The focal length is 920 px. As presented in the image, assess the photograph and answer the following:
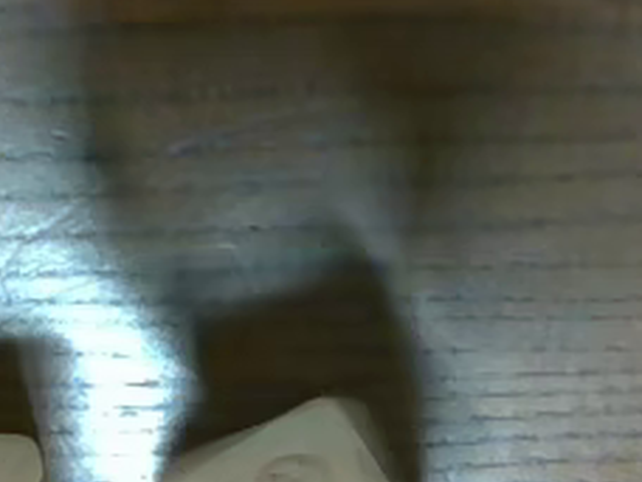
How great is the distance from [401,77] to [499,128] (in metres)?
0.014

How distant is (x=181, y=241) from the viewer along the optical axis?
115 millimetres

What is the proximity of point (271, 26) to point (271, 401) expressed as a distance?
4.9cm

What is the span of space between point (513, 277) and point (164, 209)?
46 millimetres

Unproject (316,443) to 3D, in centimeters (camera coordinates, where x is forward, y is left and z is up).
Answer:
(11.3, 0.1, -2.5)

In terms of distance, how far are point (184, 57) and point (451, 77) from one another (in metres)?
0.032

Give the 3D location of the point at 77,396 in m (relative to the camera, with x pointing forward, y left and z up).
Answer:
(0.121, 0.033, -0.021)

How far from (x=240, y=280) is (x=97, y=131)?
0.085 feet

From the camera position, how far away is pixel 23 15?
105 millimetres

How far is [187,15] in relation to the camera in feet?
0.350

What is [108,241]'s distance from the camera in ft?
0.375

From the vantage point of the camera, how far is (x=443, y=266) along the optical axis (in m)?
0.119

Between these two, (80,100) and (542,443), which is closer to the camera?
(80,100)

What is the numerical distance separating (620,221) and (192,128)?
0.055 metres

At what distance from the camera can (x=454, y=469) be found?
0.129 m

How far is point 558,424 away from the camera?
12.8 centimetres

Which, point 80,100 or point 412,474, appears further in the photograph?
point 412,474

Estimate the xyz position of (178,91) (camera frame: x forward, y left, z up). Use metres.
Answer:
(0.109, 0.017, 0.018)

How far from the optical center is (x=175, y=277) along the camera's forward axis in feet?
0.383

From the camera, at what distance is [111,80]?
108 millimetres
